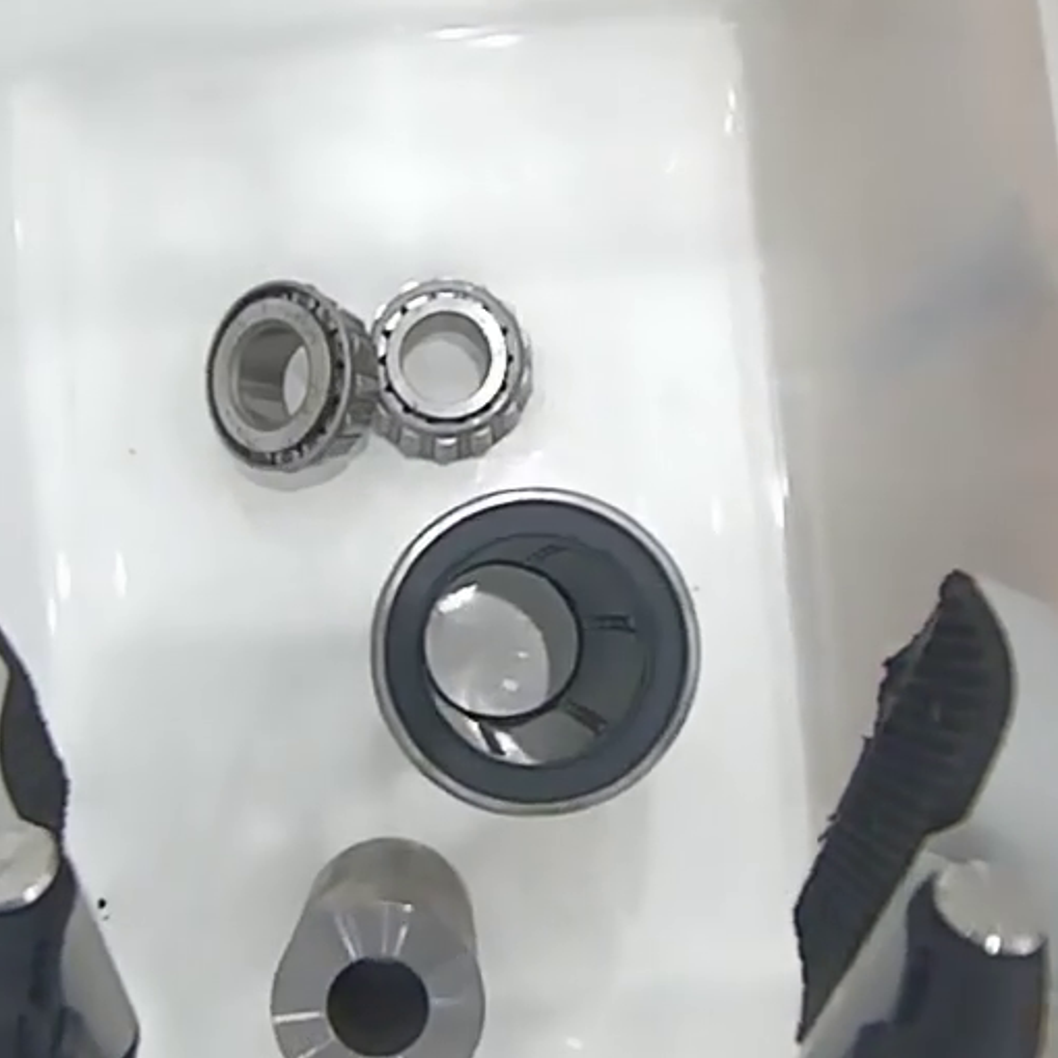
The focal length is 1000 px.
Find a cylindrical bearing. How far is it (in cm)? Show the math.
Position in the image: (287, 362)
Edges: (292, 283), (292, 476)
Apparent span = 476 - 283 = 193 px
Physical span ~ 3.8 cm
Depth = focal length * physical span / apparent span = 1000 * 3.8 / 193 = 19.7 cm
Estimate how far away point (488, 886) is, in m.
0.220
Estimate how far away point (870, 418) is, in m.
0.188
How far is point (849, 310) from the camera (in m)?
0.191
